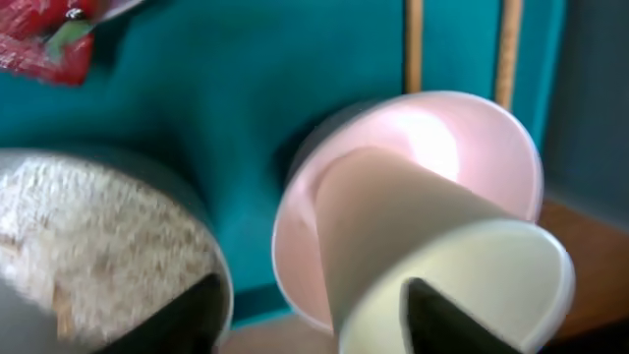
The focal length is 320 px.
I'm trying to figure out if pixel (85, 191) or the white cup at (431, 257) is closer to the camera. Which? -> The white cup at (431, 257).
